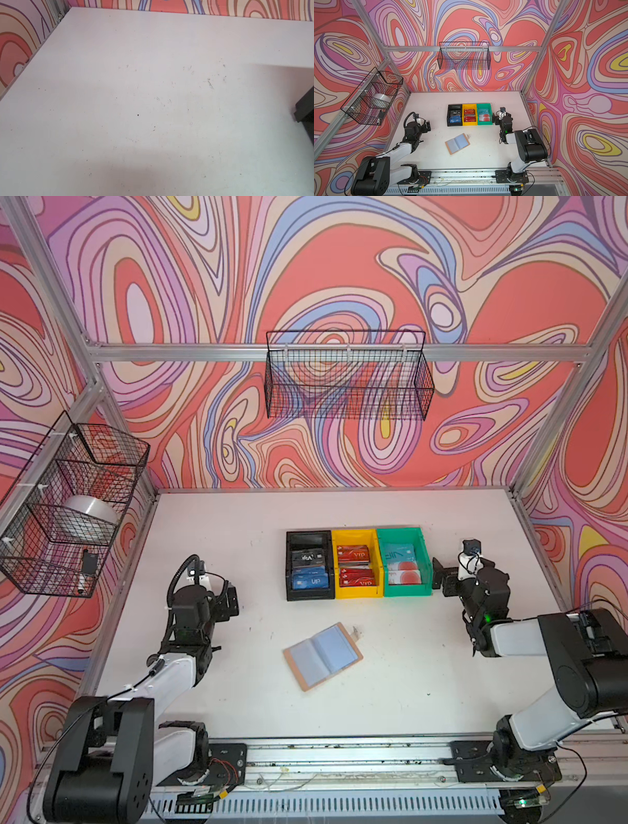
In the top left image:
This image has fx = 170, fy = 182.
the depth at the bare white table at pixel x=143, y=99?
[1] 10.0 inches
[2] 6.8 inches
[1] 10.0 inches
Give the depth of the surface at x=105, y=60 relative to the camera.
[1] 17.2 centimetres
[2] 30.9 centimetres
[2] 30.9 centimetres
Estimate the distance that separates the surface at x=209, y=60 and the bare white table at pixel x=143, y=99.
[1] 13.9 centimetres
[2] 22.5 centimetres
[1] 13.9 centimetres
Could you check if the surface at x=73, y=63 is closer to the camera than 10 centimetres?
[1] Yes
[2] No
[2] No
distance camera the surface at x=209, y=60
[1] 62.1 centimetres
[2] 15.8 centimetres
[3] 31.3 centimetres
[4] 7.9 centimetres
[3] 31.3 centimetres
